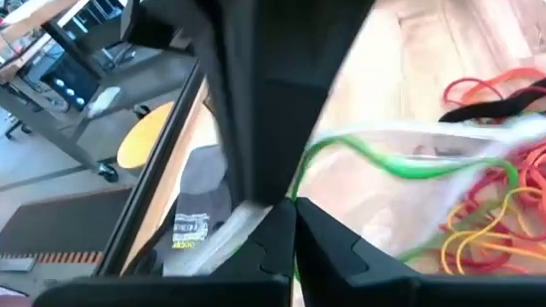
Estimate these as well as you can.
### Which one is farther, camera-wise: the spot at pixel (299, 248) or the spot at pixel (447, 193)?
The spot at pixel (447, 193)

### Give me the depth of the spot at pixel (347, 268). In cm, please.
6.1 cm

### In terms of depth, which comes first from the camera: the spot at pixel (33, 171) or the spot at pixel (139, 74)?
The spot at pixel (139, 74)

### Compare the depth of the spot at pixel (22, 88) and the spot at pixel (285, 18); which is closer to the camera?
The spot at pixel (285, 18)

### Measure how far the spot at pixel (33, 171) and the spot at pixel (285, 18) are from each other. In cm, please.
353.9 cm

